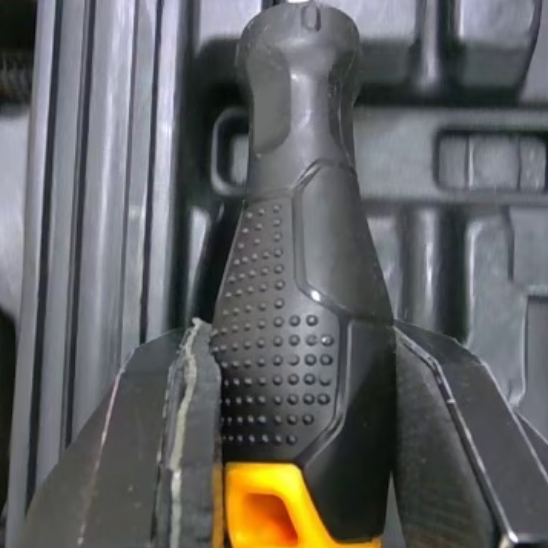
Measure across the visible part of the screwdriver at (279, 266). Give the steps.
Physical size ≈ 2.2 cm
Opposite edges: (226, 266), (379, 266)
Size in pixels = 379 − 226 = 153 px
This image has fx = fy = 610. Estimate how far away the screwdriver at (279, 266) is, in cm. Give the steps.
Distance from the camera = focal length × physical size ÷ size in pixels = 610 × 2.2 ÷ 153 = 8.8 cm
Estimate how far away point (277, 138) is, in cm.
9.1
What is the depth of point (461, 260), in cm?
11.1
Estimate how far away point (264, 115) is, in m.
0.093
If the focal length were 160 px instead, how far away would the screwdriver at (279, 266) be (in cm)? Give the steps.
Distance from the camera = focal length × physical size ÷ size in pixels = 160 × 2.2 ÷ 153 = 2.3 cm
